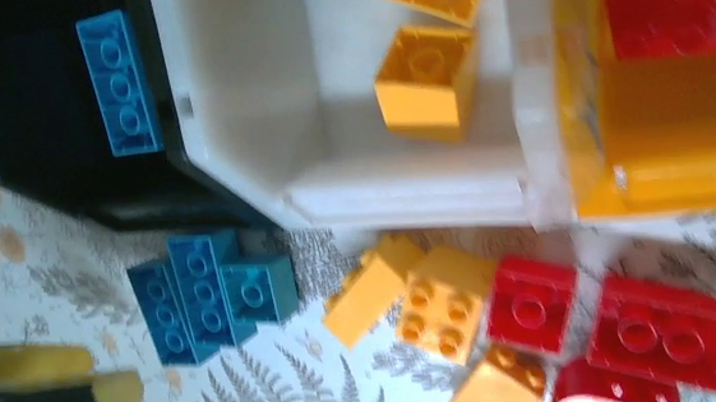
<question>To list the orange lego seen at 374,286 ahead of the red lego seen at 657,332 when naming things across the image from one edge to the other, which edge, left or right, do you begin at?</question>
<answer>Left</answer>
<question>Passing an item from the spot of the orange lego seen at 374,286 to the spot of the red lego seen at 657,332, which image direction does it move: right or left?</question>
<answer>Right</answer>
